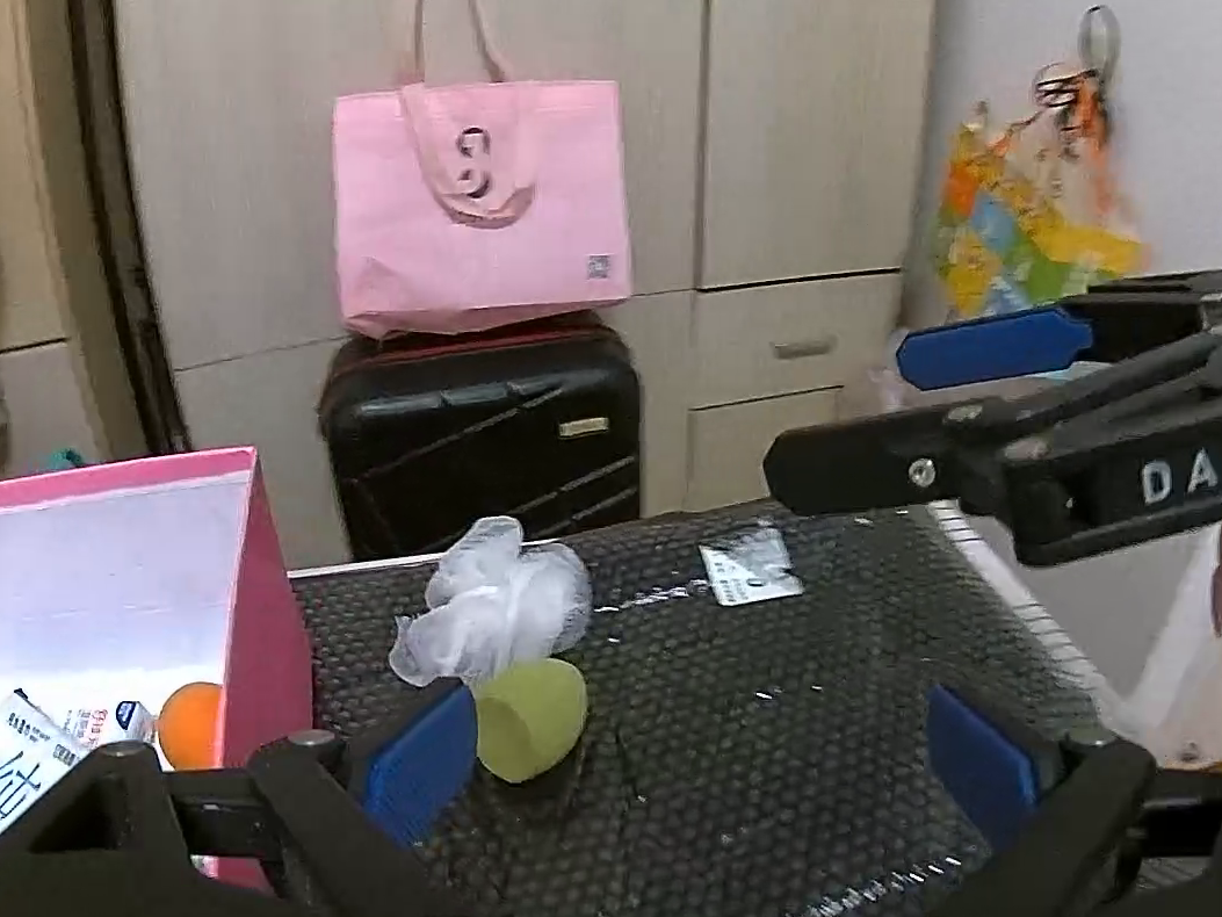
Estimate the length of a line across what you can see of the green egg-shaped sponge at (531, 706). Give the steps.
Actual span ≈ 4.4 cm
Edge pixels: (528, 662), (536, 778)
Span in pixels = √((536 - 528)² + (778 - 662)²) = 116 px
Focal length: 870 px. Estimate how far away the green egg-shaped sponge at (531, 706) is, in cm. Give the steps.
Distance = focal length · actual span / span in pixels = 870 · 4.4 / 116 = 33.0 cm
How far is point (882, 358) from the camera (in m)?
1.333
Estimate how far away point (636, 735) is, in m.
0.342
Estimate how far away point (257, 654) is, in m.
0.253
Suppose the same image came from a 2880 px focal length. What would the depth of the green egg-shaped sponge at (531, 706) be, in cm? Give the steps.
Distance = focal length · actual span / span in pixels = 2880 · 4.4 / 116 = 109.2 cm
